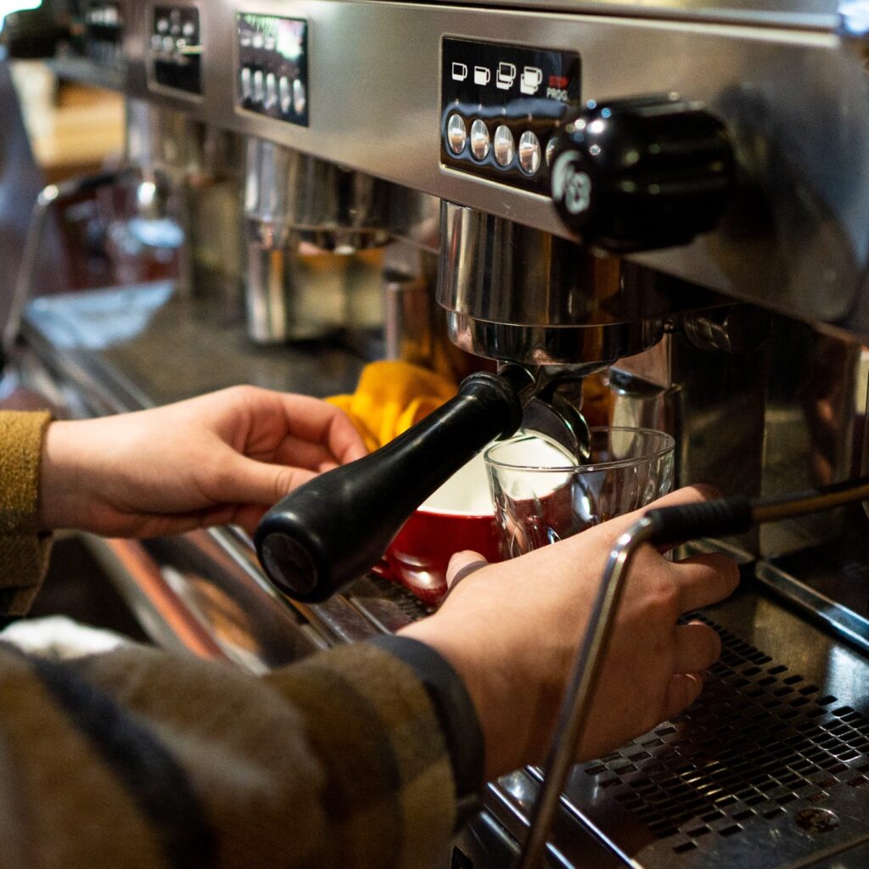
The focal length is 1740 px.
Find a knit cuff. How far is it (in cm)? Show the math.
Location: (446, 714)
Opposite edges: (410, 638), (478, 804)
Size in the image = sqrt((478 - 410)^2 + (804 - 638)^2) = 179 px
Real size ≈ 6.1 cm
Depth = focal length * real size / size in the image = 1740 * 6.1 / 179 = 59.3 cm
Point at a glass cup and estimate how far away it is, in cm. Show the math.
Location: (574, 486)
Opposite edges: (496, 504), (671, 457)
Size in the image = sqrt((671 - 496)^2 + (504 - 457)^2) = 181 px
Real size ≈ 7.4 cm
Depth = focal length * real size / size in the image = 1740 * 7.4 / 181 = 71.1 cm
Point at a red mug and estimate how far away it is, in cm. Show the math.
Location: (445, 535)
Opposite edges: (401, 583), (486, 479)
Size in the image = sqrt((486 - 401)^2 + (583 - 479)^2) = 134 px
Real size ≈ 5.9 cm
Depth = focal length * real size / size in the image = 1740 * 5.9 / 134 = 76.6 cm
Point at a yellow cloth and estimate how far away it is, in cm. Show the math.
Location: (392, 399)
Opposite edges: (349, 414), (447, 380)
Size in the image = sqrt((447 - 349)^2 + (414 - 380)^2) = 104 px
Real size ≈ 5.5 cm
Depth = focal length * real size / size in the image = 1740 * 5.5 / 104 = 92.0 cm
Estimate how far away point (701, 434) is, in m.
0.777
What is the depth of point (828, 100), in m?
0.526
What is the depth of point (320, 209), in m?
0.907
